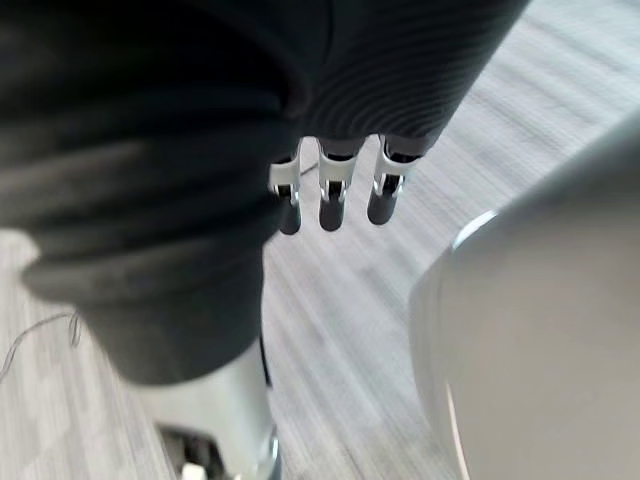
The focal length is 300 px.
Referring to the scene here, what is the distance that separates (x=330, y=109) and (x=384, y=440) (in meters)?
0.647

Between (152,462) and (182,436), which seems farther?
(152,462)

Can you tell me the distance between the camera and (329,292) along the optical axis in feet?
2.238

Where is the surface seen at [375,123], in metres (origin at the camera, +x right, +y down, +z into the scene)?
(0.017, -0.035, 0.082)

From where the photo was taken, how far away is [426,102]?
0.077m

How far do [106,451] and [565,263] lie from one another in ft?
3.887

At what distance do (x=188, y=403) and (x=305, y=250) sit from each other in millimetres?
671

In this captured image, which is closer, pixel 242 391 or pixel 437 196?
pixel 242 391

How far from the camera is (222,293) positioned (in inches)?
2.40

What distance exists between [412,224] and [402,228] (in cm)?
2.1

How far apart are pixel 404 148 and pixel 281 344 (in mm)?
655

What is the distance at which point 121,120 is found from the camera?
43 mm

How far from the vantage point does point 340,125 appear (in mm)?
81

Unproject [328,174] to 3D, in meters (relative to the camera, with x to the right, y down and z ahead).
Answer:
(0.008, -0.040, 0.154)

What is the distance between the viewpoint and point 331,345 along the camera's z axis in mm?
655

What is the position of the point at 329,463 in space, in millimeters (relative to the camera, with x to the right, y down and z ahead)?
(32, 421, 609)

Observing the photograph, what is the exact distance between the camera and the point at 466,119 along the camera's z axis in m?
0.631

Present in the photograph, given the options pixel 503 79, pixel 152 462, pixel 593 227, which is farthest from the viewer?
pixel 152 462

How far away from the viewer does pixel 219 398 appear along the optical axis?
2.65 inches

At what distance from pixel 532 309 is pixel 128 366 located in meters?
0.199

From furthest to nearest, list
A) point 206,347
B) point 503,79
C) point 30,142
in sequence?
point 503,79, point 206,347, point 30,142

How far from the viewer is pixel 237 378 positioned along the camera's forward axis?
0.070 meters

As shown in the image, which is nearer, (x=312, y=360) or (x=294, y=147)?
(x=294, y=147)
